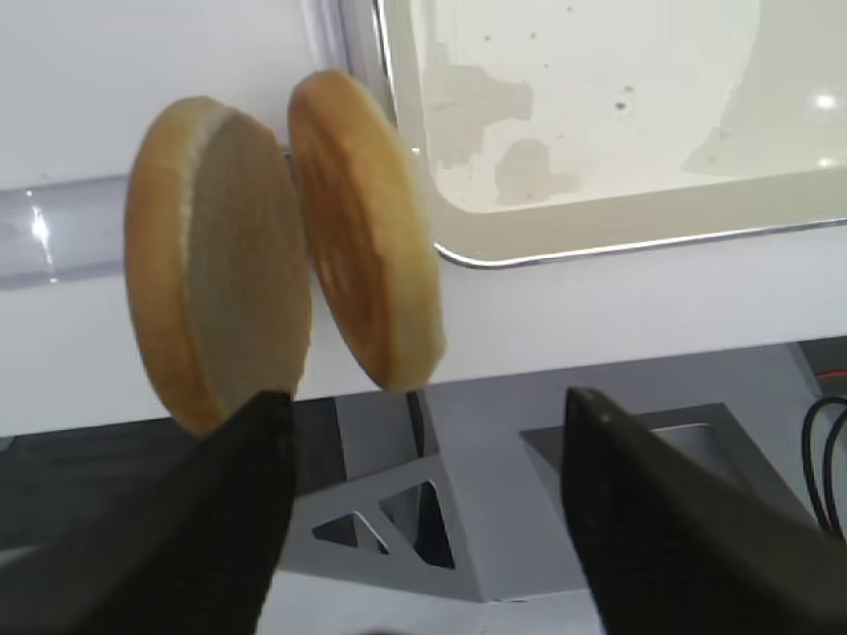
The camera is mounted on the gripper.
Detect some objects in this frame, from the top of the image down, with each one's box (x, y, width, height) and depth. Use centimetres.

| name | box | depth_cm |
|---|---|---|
| cream plastic tray | [343, 0, 504, 267] | 21.6 |
| clear plastic tray | [0, 0, 347, 288] | 20.3 |

